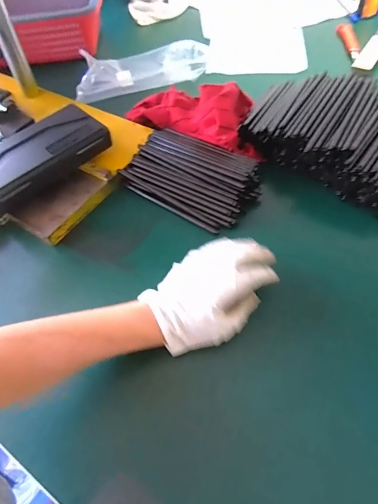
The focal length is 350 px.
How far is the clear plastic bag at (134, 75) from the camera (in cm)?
69.2
